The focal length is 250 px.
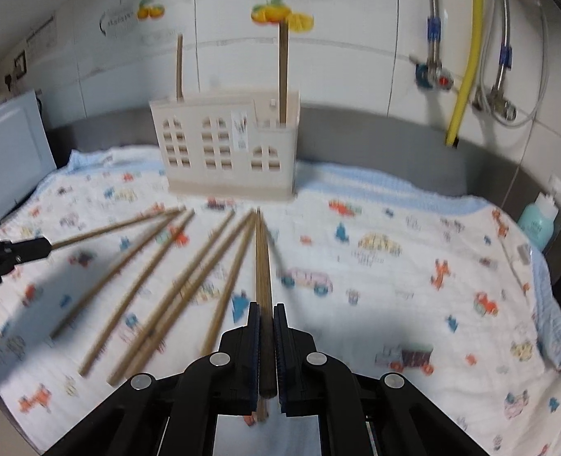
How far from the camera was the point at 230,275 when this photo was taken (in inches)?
9.34

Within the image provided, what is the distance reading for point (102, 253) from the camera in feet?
0.837

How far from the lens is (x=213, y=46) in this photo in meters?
0.343

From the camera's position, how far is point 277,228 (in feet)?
0.991

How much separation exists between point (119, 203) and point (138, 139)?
18.5cm

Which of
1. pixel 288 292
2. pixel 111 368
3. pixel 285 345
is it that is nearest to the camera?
pixel 285 345

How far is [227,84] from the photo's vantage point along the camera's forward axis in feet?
1.270

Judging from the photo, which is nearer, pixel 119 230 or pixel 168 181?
pixel 119 230

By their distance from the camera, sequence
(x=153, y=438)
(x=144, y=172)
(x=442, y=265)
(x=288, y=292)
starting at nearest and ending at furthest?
(x=153, y=438), (x=288, y=292), (x=442, y=265), (x=144, y=172)

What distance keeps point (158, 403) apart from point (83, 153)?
66.6 centimetres

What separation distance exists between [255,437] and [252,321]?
0.352 feet

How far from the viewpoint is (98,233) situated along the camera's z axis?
282mm

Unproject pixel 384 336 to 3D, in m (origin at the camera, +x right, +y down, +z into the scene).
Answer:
(0.093, 0.093, 0.195)

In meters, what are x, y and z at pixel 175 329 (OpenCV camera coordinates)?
(-0.090, 0.087, 0.190)

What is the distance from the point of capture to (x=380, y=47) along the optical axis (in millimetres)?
303

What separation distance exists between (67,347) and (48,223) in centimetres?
27.4

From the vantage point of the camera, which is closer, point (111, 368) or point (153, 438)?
point (153, 438)

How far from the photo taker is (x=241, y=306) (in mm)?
213

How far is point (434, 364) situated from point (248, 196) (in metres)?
0.300

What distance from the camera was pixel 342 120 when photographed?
0.374 m

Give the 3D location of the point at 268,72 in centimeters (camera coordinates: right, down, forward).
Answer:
(-1.5, -26.2, 36.6)

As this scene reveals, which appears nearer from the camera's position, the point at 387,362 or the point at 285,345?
the point at 285,345

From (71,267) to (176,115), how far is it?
23.6cm
